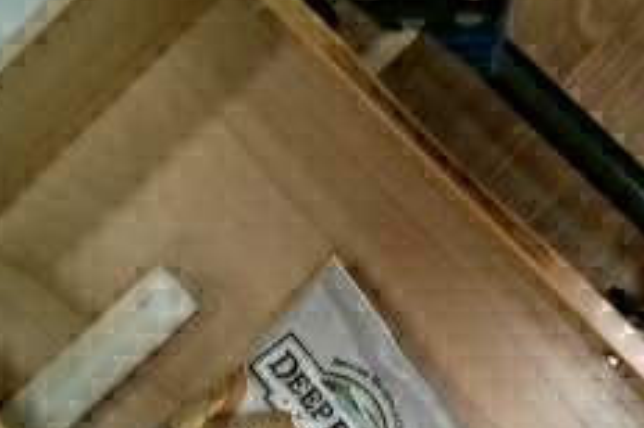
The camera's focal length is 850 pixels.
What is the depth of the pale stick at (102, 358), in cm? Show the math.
Actual size ~ 3.0 cm
Edge pixels: (80, 335), (122, 380)
Size in pixels = sqrt((122 - 80)**2 + (380 - 335)**2) = 62 px
Depth = focal length * actual size / size in pixels = 850 * 3.0 / 62 = 41.1 cm
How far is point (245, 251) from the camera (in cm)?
45.0
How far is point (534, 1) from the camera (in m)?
0.462
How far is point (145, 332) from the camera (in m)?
0.417
